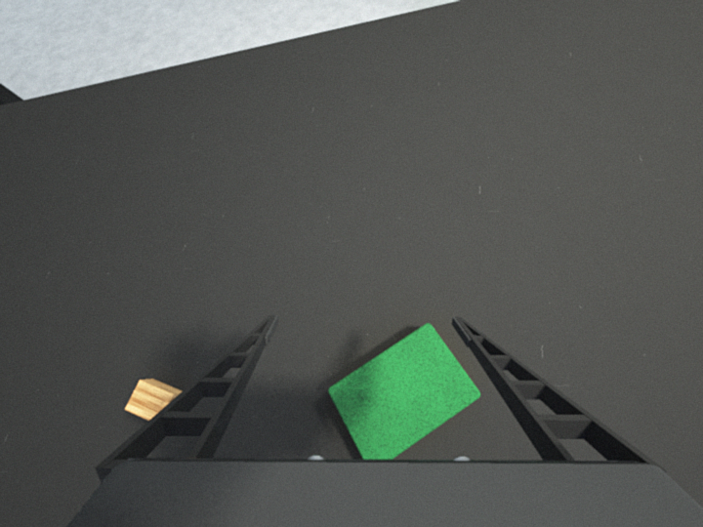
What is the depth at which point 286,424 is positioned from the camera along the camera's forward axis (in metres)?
0.250

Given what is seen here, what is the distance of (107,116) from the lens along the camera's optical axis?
42.5 centimetres

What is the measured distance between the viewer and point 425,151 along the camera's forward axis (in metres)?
0.336

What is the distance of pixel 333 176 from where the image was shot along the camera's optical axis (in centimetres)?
33.9

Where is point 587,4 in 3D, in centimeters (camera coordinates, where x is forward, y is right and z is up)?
(39.2, 34.8, 38.3)

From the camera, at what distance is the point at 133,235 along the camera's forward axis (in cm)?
34.2

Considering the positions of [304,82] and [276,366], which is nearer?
[276,366]

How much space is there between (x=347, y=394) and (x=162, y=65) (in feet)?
7.451

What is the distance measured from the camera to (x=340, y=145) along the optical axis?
13.93 inches

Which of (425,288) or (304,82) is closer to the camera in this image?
(425,288)

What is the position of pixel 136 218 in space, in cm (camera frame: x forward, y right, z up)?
(35.1, -28.4, 6.0)

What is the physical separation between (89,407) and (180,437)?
0.110 m

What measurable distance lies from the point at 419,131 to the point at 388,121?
4.5 cm

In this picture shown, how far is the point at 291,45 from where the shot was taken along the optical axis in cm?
43.5

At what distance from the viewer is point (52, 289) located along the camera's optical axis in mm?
328

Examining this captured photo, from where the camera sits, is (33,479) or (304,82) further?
(304,82)

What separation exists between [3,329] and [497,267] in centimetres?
57.3
